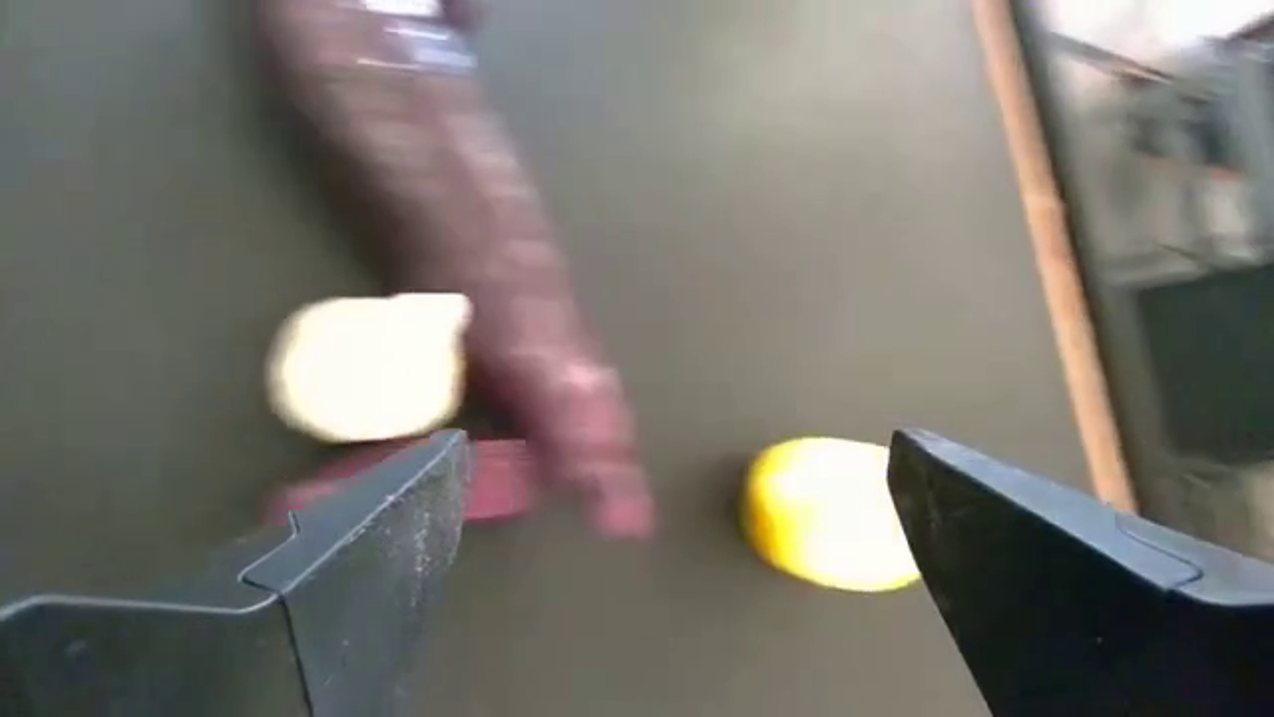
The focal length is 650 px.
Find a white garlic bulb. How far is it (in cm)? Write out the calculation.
Pixel: (369, 369)
Edges: (265, 374), (463, 363)
Size in pixels = √((463 − 265)² + (374 − 363)²) = 198 px
True size ≈ 4.8 cm
Depth = focal length × true size / size in pixels = 650 × 4.8 / 198 = 15.8 cm
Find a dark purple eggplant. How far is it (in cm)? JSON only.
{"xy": [468, 259], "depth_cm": 15.4}
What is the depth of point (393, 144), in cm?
14.7
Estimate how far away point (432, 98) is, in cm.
15.3
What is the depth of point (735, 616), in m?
0.223
